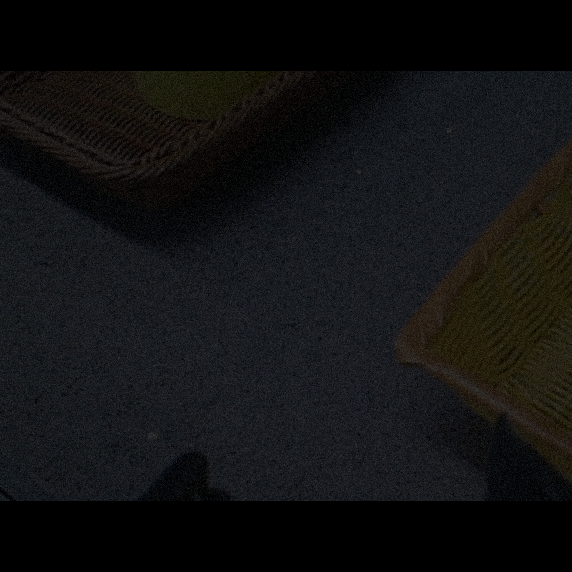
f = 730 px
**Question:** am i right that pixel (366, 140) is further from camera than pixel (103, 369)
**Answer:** yes

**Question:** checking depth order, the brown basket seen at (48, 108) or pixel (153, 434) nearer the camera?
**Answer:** Closer: pixel (153, 434)

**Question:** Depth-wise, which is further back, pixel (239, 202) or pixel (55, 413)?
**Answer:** pixel (239, 202)

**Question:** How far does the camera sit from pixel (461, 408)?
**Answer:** About 37.4 cm.

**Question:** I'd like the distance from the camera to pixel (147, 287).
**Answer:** Roughly 44.3 cm.

